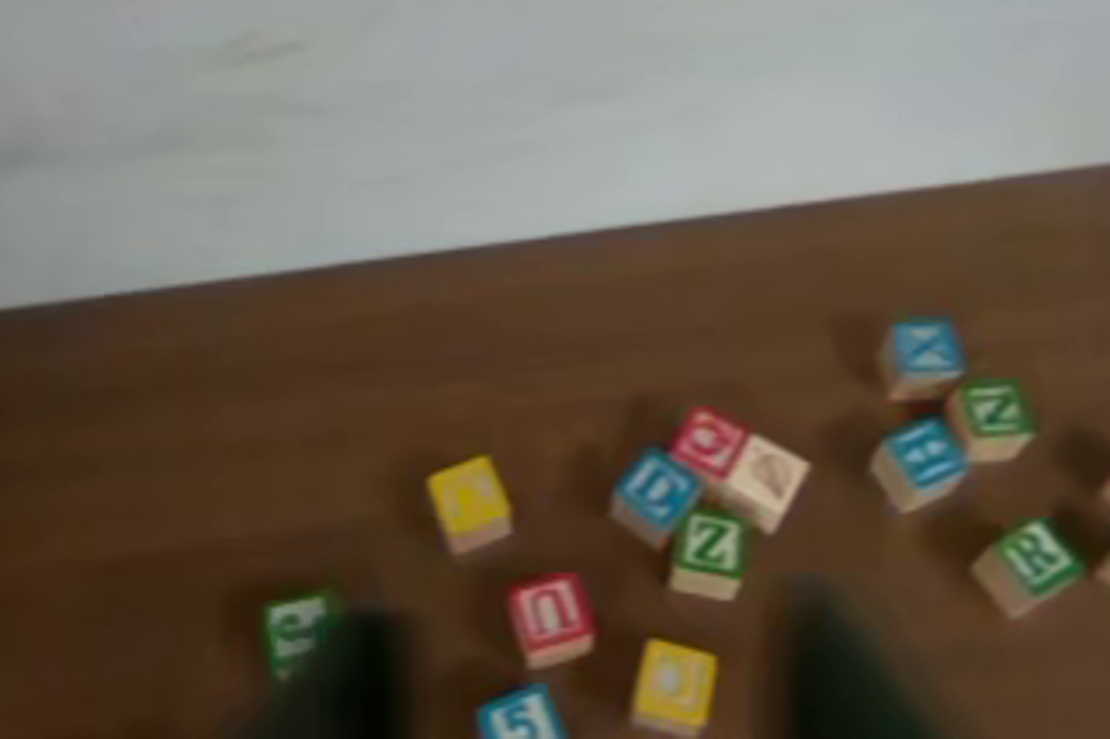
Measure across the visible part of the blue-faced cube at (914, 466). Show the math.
Actual size ≈ 4.3 cm
Edges: (878, 485), (958, 445)
Size in pixels = √((958 - 878)² + (485 - 445)²) = 89 px
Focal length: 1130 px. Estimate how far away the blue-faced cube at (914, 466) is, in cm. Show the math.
Distance = focal length × actual size / size in pixels = 1130 × 4.3 / 89 = 54.6 cm
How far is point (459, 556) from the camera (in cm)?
54.1
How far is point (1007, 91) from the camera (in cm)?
60.3
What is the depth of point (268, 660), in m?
0.512
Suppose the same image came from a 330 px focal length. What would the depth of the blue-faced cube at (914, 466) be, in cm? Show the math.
Distance = focal length × actual size / size in pixels = 330 × 4.3 / 89 = 15.9 cm
